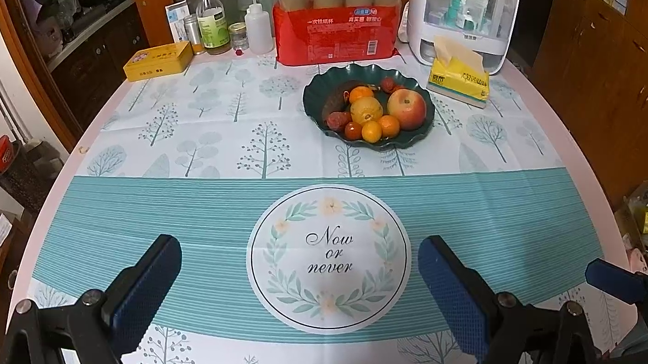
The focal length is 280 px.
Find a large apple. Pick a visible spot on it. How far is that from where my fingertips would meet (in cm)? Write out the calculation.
Where the fingertips would meet: at (295, 231), depth: about 13.1 cm
Large apple: at (407, 108), depth: about 42.8 cm
Ahead = object depth - fingertip depth = 42.8 - 13.1 = 29.7 cm
Right of the fingertips: about 18.0 cm
Down from the fingertips: about -11.4 cm
Straight-line distance = sqrt(ahead^2 + right^2 + down^2) = sqrt(29.7^2 + 18.0^2 + (-11.4)^2) = 36.6 cm
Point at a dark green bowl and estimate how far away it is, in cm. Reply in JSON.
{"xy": [369, 143], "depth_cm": 42.0}
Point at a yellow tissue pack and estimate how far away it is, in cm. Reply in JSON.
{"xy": [459, 78], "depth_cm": 49.2}
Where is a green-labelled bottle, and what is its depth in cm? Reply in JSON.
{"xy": [212, 21], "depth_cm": 64.4}
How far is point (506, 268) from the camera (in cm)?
28.3
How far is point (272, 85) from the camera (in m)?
0.59
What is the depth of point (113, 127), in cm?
54.0
